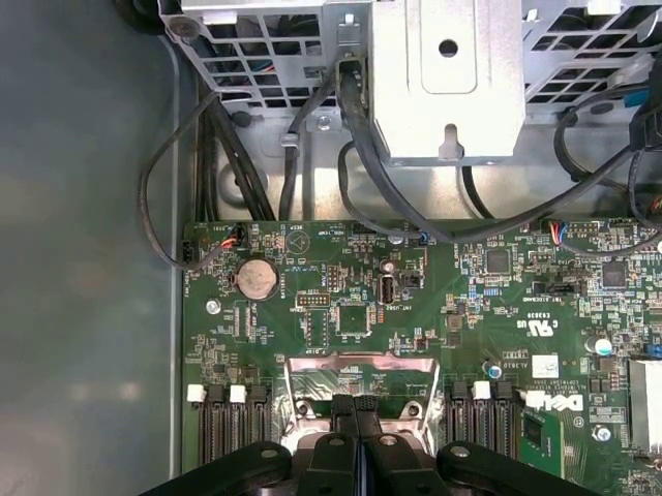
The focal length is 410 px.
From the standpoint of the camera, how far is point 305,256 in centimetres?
21.2

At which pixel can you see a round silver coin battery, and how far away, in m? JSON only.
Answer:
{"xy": [256, 277], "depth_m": 0.207}

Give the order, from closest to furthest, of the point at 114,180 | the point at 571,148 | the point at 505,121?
the point at 505,121 → the point at 114,180 → the point at 571,148

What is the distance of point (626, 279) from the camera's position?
20.5cm

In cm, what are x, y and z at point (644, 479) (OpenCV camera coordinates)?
(15.5, 11.2, 20.0)

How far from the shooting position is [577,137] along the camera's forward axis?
0.737ft

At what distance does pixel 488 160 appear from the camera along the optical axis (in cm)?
13.6

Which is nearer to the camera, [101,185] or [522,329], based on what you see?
[101,185]

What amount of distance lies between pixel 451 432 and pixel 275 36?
0.644 ft

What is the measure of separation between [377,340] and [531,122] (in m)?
0.148

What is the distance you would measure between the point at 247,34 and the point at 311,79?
42mm

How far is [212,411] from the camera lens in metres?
0.205

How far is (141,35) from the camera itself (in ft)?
0.577

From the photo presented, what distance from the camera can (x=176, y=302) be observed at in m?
0.209

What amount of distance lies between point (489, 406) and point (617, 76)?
6.53 inches

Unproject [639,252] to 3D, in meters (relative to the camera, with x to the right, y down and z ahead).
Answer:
(0.158, 0.000, 0.206)

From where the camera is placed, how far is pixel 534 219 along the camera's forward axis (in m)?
0.201

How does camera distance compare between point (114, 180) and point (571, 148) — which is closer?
point (114, 180)

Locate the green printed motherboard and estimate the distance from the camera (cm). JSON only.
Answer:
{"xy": [352, 310], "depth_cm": 21.0}
